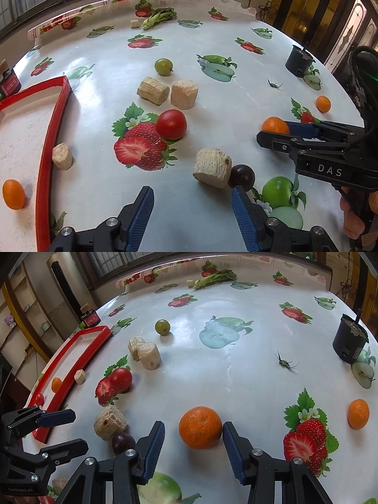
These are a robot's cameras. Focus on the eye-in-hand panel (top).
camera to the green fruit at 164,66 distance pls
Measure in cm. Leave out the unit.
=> 22.1
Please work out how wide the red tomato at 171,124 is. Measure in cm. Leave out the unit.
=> 3.2
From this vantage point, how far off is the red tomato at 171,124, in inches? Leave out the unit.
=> 6.4
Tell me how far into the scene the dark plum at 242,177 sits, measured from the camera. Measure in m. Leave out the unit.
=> 0.145
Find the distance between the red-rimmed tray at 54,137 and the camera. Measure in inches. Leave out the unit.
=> 5.6
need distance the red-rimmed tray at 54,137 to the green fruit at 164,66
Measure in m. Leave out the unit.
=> 0.177
